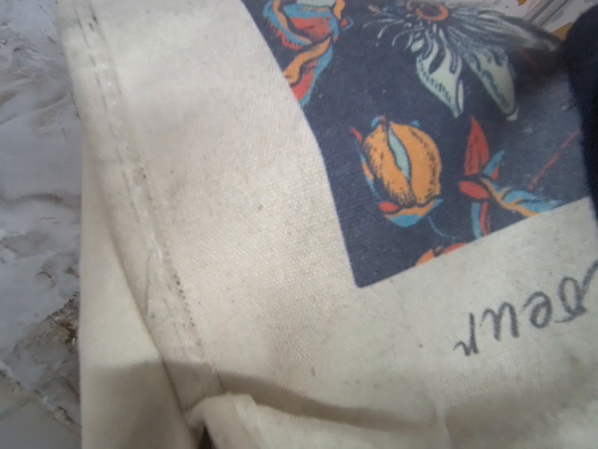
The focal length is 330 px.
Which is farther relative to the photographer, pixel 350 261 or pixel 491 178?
pixel 491 178

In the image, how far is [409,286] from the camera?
109 millimetres

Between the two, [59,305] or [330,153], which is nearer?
[330,153]

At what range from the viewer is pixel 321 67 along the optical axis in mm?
120

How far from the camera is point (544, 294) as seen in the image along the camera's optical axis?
4.79 inches

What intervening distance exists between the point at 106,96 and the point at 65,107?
0.553ft

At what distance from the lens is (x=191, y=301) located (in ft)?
0.281

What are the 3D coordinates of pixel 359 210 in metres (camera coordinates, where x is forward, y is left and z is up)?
(0.109, -0.018, 0.004)

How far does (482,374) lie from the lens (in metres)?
0.109

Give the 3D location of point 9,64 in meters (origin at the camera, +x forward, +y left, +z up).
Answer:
(0.205, 0.203, 0.106)

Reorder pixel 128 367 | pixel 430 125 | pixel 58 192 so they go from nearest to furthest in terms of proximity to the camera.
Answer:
pixel 128 367 → pixel 430 125 → pixel 58 192

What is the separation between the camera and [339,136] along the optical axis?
0.114 m

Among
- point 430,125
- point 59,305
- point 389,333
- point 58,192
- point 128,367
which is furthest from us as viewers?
point 58,192

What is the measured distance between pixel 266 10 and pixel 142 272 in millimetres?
95

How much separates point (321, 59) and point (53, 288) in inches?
6.69

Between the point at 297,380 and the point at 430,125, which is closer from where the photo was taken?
the point at 297,380

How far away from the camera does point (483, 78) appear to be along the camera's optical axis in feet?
0.474

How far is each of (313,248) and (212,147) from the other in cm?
4.1

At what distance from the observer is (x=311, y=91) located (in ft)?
0.378

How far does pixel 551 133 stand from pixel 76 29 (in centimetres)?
16.9

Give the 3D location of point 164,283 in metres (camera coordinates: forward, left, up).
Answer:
(0.084, 0.037, -0.015)

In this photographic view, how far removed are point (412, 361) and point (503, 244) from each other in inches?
2.00

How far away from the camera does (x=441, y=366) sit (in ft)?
0.345
